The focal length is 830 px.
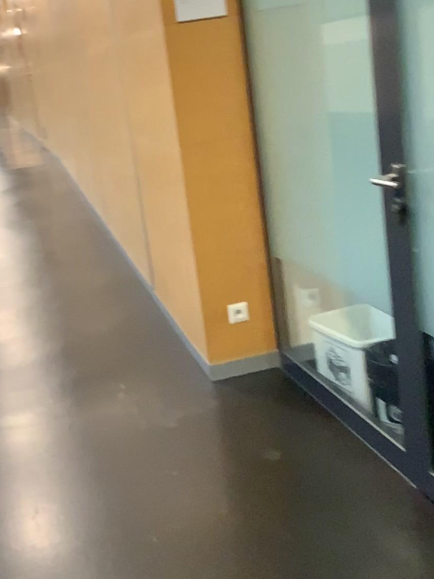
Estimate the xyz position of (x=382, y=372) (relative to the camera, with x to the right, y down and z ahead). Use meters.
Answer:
(0.56, 0.28, 2.88)

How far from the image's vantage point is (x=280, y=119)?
359cm

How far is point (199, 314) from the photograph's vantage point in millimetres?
3707

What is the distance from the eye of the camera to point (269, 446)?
10.1 feet

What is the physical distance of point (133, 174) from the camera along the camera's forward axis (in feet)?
15.0

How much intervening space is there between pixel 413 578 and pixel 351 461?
669 millimetres

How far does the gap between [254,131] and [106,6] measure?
1.37m

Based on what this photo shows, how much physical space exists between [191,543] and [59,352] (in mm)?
1912

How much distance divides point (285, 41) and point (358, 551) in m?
2.08

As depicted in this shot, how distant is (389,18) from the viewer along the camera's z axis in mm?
2272

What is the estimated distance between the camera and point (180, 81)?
3373 mm

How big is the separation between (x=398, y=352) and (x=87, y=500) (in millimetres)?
1145

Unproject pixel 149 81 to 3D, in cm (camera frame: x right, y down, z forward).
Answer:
(-31, -97, 378)

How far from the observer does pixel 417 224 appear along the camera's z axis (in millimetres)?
2374

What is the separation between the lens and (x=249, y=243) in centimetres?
364

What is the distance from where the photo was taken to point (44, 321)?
466 centimetres

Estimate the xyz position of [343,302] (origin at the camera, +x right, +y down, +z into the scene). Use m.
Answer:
(0.47, 0.05, 3.12)
